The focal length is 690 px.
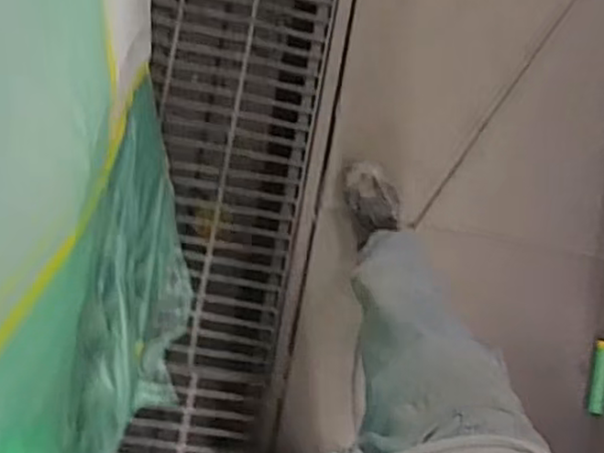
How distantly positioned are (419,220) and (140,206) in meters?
0.595

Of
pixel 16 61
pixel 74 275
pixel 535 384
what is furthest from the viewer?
pixel 535 384

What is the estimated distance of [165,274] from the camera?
1435 mm

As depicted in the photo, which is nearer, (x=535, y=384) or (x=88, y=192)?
(x=88, y=192)

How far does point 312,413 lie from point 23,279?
88.5 centimetres

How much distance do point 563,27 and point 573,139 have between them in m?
0.248

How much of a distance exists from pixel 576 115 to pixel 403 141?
0.386 m

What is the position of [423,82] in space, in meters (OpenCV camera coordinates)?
(0.260, -0.303, 1.439)

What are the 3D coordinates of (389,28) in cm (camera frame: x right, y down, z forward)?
(19.2, -42.0, 147.0)

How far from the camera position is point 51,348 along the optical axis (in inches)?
28.93

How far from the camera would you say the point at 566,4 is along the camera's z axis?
1484 mm

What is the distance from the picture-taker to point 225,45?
1.805m

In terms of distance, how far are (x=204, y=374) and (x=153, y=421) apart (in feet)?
1.002

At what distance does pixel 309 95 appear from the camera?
59.35 inches

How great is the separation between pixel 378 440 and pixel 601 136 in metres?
1.119

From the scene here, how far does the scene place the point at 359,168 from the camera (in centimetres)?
136.5

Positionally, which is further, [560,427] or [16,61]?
[560,427]

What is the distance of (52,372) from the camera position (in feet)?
2.443

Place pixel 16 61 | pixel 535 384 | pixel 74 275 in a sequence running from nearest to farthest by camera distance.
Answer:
pixel 16 61 < pixel 74 275 < pixel 535 384

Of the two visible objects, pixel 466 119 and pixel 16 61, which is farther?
pixel 466 119

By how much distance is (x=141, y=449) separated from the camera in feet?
5.393

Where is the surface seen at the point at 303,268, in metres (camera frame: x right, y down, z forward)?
(0.008, 0.091, 1.490)

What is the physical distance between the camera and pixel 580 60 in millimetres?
1463
